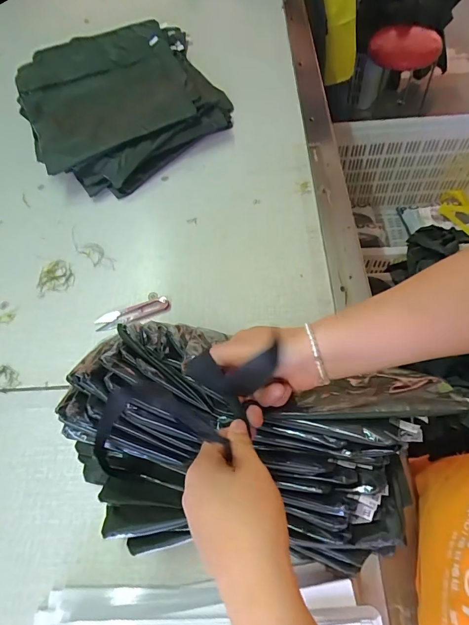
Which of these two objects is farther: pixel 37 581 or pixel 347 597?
pixel 37 581

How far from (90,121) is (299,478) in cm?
64.6

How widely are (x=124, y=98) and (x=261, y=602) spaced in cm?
72.9

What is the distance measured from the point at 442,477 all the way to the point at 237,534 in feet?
0.861

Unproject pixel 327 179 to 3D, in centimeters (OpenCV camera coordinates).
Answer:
(14.9, -21.4, 60.7)

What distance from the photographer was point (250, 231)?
22.83 inches

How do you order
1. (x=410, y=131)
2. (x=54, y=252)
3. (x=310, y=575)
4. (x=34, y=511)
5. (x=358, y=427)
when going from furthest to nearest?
(x=410, y=131) > (x=54, y=252) > (x=34, y=511) > (x=310, y=575) > (x=358, y=427)

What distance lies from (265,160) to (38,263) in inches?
16.04

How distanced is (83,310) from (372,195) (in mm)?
1364

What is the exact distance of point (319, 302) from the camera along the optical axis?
0.501 meters

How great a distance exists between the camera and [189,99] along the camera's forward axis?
637 millimetres

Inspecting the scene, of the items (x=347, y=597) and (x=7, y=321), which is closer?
(x=347, y=597)

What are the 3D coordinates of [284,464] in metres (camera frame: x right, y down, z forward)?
(0.045, 0.136, 0.336)

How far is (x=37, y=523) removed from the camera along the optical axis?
1.349 feet

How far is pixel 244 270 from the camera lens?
54.8cm

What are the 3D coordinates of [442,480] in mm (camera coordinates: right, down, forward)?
(204, 164, 368)

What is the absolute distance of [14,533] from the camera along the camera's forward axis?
0.408 metres

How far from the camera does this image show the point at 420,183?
4.929 feet

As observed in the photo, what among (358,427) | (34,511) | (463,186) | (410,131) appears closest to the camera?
(358,427)

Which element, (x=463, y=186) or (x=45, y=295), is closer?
(x=45, y=295)

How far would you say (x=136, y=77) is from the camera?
2.270 ft

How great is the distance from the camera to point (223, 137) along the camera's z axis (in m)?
0.667

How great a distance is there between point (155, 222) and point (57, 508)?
0.408m
